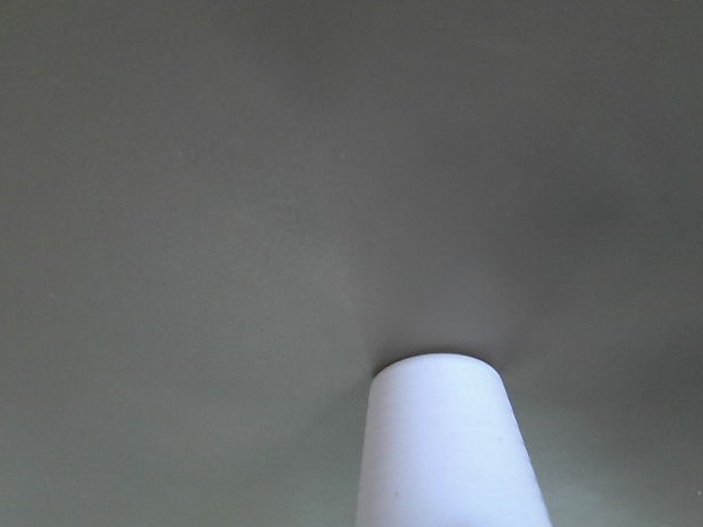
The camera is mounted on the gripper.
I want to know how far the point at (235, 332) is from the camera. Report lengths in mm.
210
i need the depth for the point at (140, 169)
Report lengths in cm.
14.4
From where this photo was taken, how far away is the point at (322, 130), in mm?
135
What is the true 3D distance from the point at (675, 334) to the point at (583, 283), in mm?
59
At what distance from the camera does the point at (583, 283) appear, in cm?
18.6
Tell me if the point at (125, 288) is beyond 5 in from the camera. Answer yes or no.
Yes
